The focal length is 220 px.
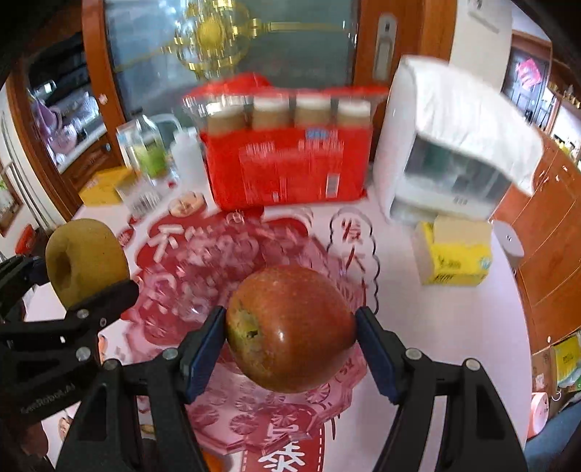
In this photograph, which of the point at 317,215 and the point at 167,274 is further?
the point at 317,215

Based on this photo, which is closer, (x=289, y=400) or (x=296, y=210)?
(x=289, y=400)

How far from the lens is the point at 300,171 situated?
0.354 m

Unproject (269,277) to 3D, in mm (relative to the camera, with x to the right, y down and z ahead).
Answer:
(-10, 20, 103)

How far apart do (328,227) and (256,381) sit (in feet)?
1.029

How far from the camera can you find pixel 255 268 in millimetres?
303

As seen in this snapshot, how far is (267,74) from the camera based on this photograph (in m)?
0.383

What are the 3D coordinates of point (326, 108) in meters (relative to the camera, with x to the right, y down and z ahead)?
(0.054, -0.197, 0.299)

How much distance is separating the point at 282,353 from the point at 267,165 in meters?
0.302

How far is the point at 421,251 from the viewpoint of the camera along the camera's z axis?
32.1 cm

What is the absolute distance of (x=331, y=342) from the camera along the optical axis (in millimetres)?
88

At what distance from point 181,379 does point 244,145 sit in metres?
0.311

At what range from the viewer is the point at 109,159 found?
0.518m

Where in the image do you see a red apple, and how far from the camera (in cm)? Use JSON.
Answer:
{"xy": [291, 328], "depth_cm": 8.6}

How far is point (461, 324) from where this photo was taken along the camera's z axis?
0.257 meters

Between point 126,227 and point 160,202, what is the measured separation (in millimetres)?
95

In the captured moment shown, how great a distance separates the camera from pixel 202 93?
0.267 metres

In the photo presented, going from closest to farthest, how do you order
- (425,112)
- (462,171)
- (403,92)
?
(425,112), (403,92), (462,171)
